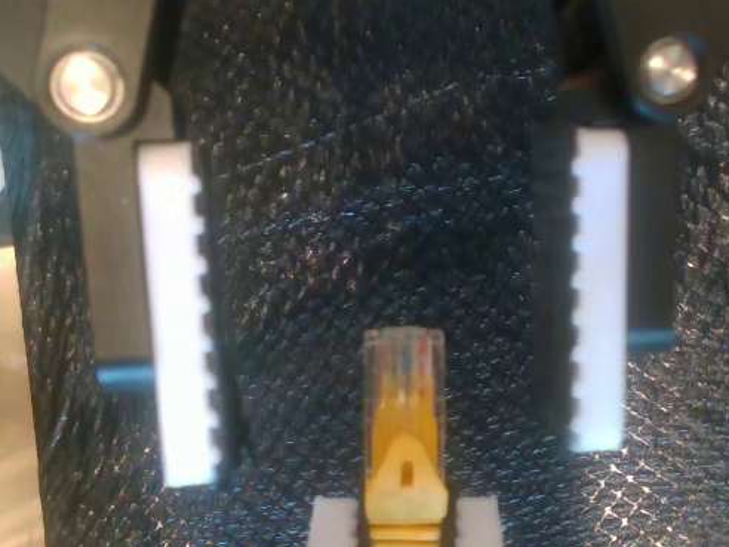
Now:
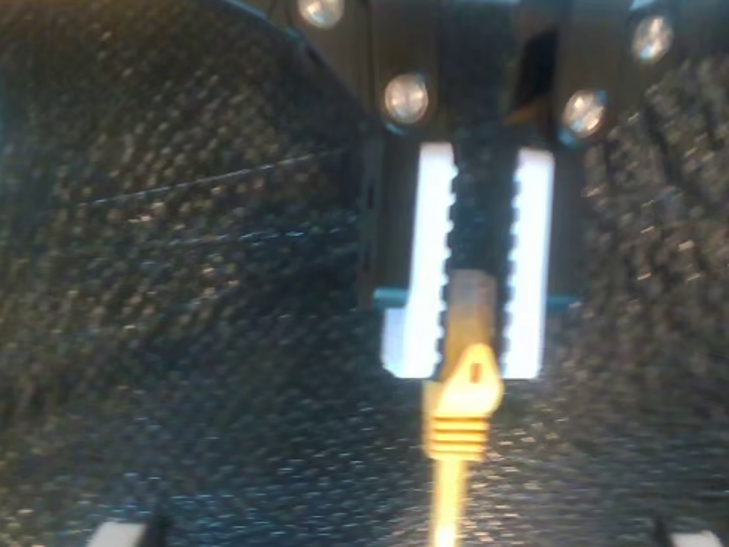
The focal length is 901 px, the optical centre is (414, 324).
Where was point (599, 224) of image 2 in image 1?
[698, 153]
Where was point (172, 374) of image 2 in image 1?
[240, 379]
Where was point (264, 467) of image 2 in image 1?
[348, 469]
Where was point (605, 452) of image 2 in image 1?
out of view
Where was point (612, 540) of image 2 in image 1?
out of view
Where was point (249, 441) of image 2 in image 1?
[328, 442]
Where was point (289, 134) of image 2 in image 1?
[330, 100]
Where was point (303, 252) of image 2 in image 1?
[360, 231]
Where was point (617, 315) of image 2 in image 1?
out of view
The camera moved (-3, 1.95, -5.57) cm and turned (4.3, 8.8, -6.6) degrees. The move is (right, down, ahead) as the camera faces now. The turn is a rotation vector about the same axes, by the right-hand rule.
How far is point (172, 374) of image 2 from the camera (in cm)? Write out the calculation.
In image 1: (240, 379)
Lens distortion: small
Corrected for the turn = (240, 379) rotated by (-4.3, -8.8, 6.6) degrees = (80, 421)
Parallax in x = 80 - 172 = -92 px
Pixels from centre = 80 - 414 = -334 px
Depth = (focal length · move right - pixels from centre · move ahead) / parallax = (901 · (-3) - (-334) · (-5.57)) / (-92) = (-2703 - 1860.38) / (-92) = -4563.38 / (-92) = 49.6 cm
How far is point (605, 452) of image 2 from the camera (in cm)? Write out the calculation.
In image 1: out of view, so can't triangulate
Depth ≈ 48.5 cm
